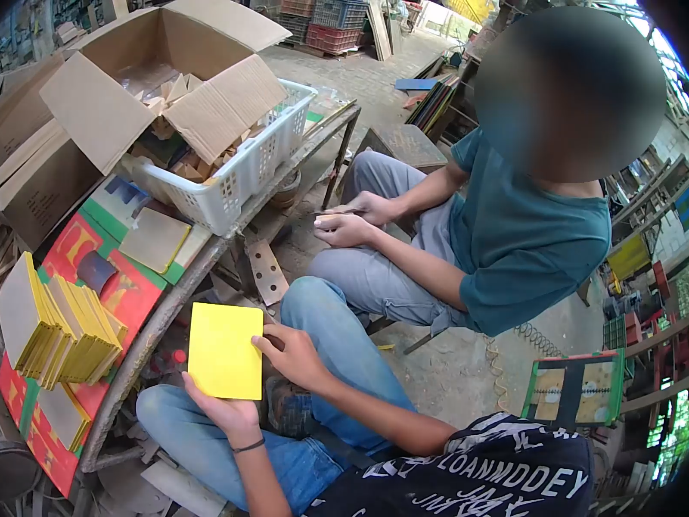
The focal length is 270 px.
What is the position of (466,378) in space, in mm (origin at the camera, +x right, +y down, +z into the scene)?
(624, 594, 1138)

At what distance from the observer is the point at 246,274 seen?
652mm

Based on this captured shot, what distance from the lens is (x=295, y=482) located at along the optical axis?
0.313m

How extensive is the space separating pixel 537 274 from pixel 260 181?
0.534 m

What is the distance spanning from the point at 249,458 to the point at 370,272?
0.397 metres

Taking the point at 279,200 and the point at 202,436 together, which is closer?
the point at 202,436

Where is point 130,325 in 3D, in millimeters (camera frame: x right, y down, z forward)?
(-379, 117, 346)

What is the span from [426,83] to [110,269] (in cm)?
306.7

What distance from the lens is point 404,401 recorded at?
41.1cm

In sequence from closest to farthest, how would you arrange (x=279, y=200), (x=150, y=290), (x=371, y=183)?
(x=150, y=290) < (x=371, y=183) < (x=279, y=200)

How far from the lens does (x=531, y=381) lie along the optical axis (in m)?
1.162

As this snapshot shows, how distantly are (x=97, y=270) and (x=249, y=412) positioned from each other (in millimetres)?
420

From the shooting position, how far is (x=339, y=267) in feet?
1.725

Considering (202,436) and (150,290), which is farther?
(150,290)

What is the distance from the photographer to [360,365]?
40.2 cm

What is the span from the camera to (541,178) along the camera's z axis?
0.341 meters

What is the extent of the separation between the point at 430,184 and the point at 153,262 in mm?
643

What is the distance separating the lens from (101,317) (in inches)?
11.61

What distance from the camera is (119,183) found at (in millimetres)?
455

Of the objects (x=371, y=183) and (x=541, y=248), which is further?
(x=371, y=183)

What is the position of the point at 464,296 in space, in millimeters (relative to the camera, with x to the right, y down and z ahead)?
(227, 71, 460)

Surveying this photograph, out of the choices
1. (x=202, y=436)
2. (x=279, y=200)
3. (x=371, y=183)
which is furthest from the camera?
(x=279, y=200)

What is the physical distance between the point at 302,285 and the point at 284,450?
29.3cm
